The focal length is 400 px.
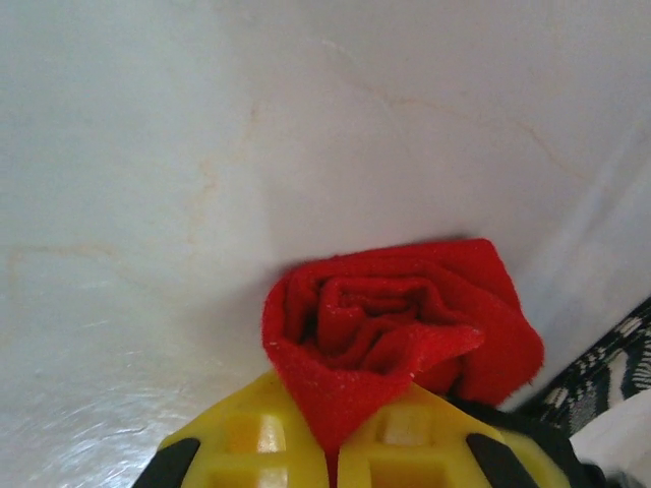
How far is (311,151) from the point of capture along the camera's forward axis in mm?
69

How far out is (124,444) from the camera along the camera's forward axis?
0.086 m

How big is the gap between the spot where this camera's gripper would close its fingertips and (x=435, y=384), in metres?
0.030

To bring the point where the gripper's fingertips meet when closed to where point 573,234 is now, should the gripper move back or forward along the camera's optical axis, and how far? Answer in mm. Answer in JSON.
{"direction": "forward", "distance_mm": 34}

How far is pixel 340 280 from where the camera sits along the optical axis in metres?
0.081

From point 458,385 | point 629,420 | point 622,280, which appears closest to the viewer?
point 458,385

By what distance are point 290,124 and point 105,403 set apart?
0.064 metres

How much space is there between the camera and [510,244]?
113 mm

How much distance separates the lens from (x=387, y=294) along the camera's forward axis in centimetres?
8.7

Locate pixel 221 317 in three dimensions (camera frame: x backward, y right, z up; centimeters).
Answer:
(-7.9, -2.1, -1.5)

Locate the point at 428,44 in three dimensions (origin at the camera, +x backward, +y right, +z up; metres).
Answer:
(-0.069, 0.018, 0.034)

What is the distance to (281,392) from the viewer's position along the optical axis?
0.262ft

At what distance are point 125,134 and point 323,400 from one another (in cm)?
5.0

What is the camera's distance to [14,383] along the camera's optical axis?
0.067m

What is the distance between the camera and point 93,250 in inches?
2.40

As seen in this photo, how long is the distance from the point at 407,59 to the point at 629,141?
8.6cm

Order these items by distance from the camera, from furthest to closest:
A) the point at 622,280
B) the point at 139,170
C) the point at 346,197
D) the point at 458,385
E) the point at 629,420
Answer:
the point at 629,420
the point at 622,280
the point at 458,385
the point at 346,197
the point at 139,170

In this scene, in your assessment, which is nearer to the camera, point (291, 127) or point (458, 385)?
point (291, 127)

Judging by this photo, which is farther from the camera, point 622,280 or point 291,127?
point 622,280

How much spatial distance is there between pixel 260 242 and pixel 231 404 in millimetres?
31

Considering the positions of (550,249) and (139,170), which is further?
(550,249)

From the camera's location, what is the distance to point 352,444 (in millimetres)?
61

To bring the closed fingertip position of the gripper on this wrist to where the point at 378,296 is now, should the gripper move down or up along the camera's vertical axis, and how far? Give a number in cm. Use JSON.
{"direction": "up", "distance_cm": 2.3}

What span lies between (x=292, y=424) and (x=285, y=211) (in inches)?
1.48

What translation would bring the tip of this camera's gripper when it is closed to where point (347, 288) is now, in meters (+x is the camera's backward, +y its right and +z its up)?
(0.011, 0.003, 0.026)

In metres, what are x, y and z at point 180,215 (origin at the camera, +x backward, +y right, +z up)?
(-0.064, -0.023, 0.005)

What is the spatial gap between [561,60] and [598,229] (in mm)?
72
